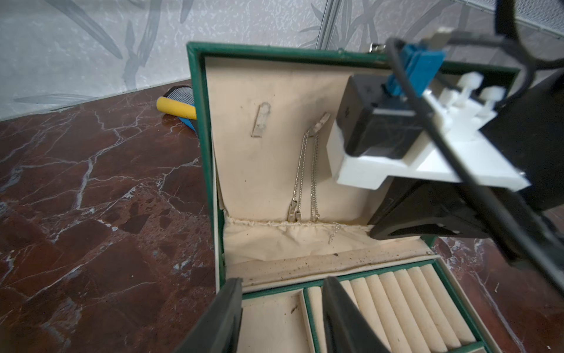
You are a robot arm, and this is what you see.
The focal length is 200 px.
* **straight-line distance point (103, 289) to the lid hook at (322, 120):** 26 centimetres.
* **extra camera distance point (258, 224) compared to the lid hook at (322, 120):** 4 centimetres.
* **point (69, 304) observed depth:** 19 centimetres.
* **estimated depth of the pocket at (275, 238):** 18 centimetres.
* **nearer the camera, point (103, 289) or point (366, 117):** Point (366, 117).
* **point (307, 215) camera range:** 18 centimetres.
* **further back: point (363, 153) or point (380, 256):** Point (380, 256).
